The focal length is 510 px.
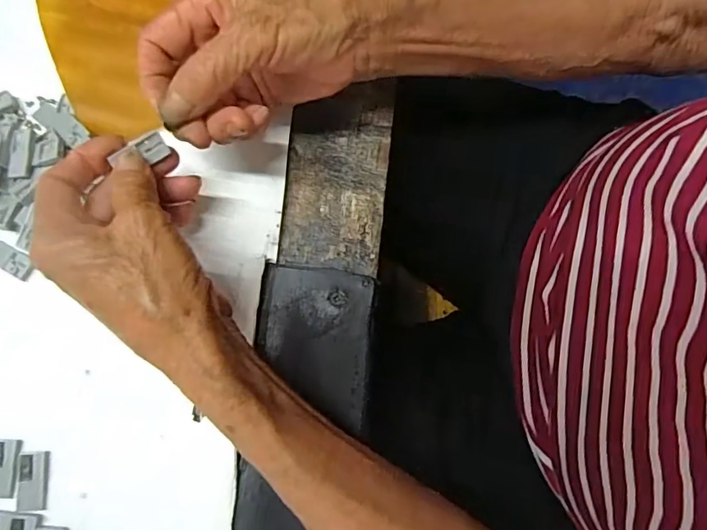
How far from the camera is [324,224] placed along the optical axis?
0.291 meters

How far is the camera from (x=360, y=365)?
261 millimetres

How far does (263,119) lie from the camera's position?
24.0cm

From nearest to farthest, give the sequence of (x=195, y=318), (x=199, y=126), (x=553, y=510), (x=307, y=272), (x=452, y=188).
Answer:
(x=195, y=318) → (x=199, y=126) → (x=307, y=272) → (x=553, y=510) → (x=452, y=188)

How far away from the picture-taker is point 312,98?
0.260 metres

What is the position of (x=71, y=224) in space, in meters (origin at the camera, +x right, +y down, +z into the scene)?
(-0.116, -0.017, 0.200)

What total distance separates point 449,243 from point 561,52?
0.240m

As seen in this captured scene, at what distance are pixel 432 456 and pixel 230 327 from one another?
0.588ft

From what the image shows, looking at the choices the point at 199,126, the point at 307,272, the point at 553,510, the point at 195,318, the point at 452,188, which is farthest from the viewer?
the point at 452,188

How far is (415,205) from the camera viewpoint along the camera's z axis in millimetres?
518

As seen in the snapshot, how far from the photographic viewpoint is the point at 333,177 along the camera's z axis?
299 mm

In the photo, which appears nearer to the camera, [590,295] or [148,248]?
[148,248]

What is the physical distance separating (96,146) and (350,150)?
14.1 centimetres

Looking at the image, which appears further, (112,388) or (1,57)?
(1,57)

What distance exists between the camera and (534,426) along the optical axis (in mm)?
312

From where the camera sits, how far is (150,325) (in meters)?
0.183

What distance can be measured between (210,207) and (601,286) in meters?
0.220

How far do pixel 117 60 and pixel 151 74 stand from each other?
0.079 m

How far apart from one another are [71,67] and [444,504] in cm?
30.8

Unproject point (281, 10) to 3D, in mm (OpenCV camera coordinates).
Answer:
(-32, -111, 219)

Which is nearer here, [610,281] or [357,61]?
[357,61]

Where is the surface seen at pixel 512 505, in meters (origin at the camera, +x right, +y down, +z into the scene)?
(0.091, 0.139, 0.300)

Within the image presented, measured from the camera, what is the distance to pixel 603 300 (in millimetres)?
284
